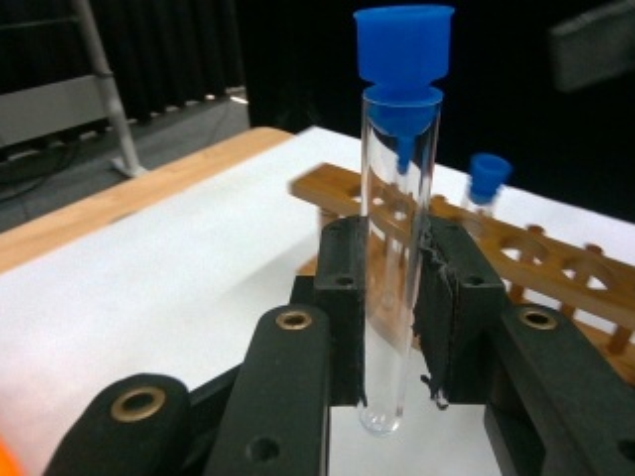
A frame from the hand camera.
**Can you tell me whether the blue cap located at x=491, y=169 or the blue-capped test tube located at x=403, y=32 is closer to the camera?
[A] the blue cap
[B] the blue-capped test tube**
[B] the blue-capped test tube

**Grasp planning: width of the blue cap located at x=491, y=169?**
15 millimetres

